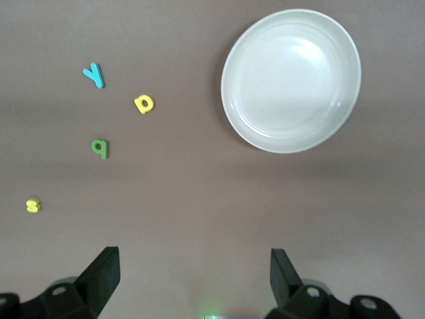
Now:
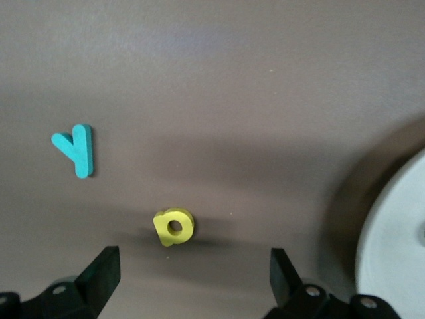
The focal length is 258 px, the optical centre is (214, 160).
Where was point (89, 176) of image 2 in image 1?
[103, 86]
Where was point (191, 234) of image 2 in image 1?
[153, 106]
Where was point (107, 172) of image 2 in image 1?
[110, 83]
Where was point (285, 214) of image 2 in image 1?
[193, 89]
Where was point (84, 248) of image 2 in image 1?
[108, 123]
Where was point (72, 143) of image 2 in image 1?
[92, 72]
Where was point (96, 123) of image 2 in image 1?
[100, 62]
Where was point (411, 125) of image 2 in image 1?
[238, 34]
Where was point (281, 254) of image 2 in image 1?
on the gripper
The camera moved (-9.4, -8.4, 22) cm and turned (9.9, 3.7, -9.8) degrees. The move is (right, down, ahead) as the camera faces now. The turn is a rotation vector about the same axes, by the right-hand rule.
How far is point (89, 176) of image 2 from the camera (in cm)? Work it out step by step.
In image 1: (103, 86)
Lens distortion: small
With the camera's turn undone = (103, 86) rotated by (-9.9, -3.7, 9.8) degrees = (98, 112)
Shift in y = 112 - 176 = -64 px
Pixels from centre = 112 - 160 = -48 px
Depth = (focal length · move down - pixels from centre · move ahead) / shift = (258 · (-8.4) - (-48) · 22) / (-64) = (-2167.2 - (-1056)) / (-64) = -1111.2 / (-64) = 17.4 cm
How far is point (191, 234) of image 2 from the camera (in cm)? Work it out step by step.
In image 1: (153, 106)
Lens distortion: small
With the camera's turn undone = (153, 106) rotated by (-9.9, -3.7, 9.8) degrees = (143, 140)
Shift in y = 140 - 234 = -94 px
Pixels from centre = 140 - 160 = -20 px
Depth = (focal length · move down - pixels from centre · move ahead) / shift = (258 · (-8.4) - (-20) · 22) / (-94) = (-2167.2 - (-440)) / (-94) = -1727.2 / (-94) = 18.4 cm
